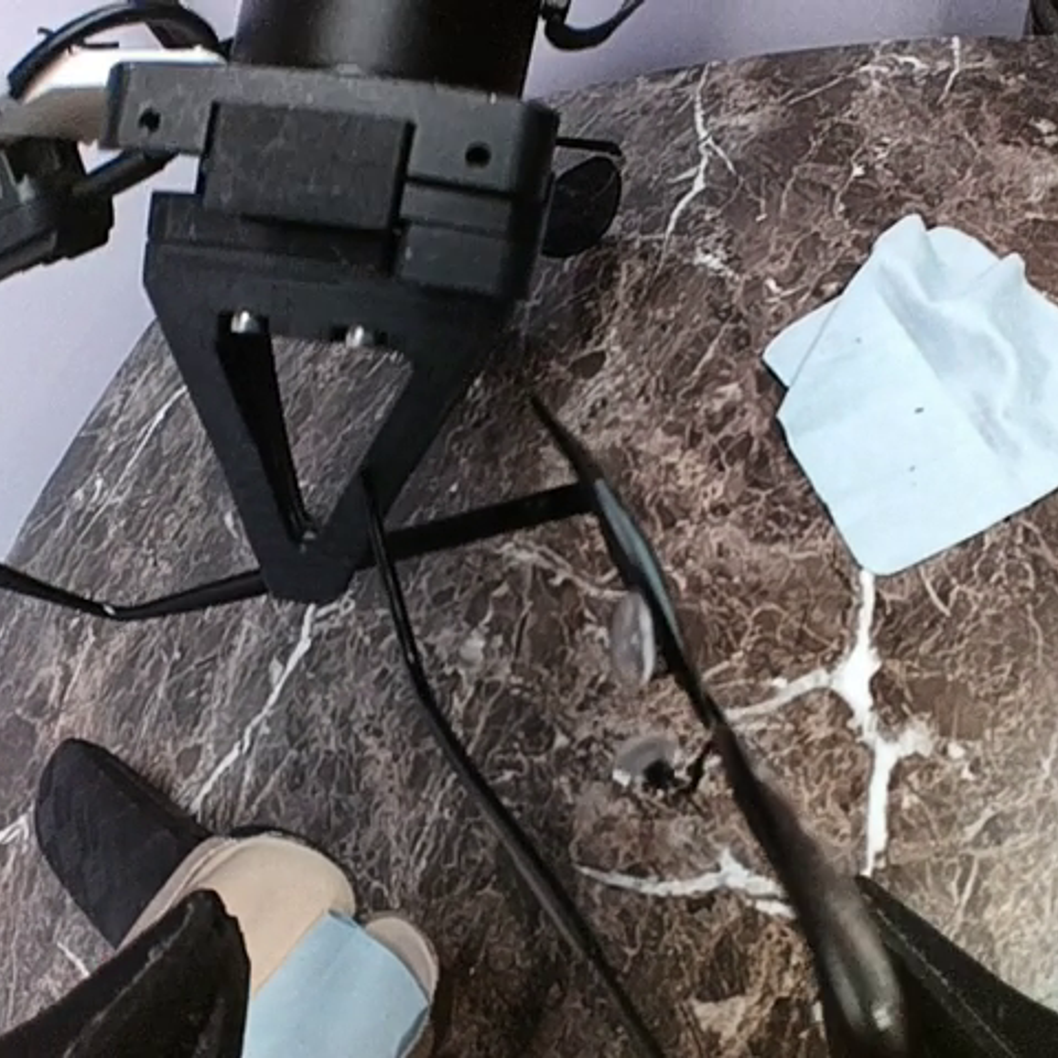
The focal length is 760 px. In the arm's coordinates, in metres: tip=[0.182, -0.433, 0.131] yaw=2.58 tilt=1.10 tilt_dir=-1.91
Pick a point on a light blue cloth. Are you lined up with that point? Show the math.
Light blue cloth: at (953, 397)
Where the gripper would land, going straight down: (708, 963)
Gap right in the image: about 0.115 m
Gap up in the image: about 0.163 m
Image right, in the arm's axes = (cos(yaw), sin(yaw)) = (cos(2.58), sin(2.58)) = (-0.846, 0.533)
Image up, in the arm's axes = (-sin(yaw), cos(yaw)) = (-0.533, -0.846)
Move = gap right * image right + gap up * image up = 0.115 * (-0.846, 0.533) + 0.163 * (-0.533, -0.846) = (-0.184, -0.077) m
Target = tip + move = (0.182, -0.433) + (-0.184, -0.077) = (-0.002, -0.510) m
Length of the move = sqrt((-0.184)^2 + (-0.077)^2) = 0.199 m
Lined up (within 0.02 m)? 0.199 >= 0.02, so no
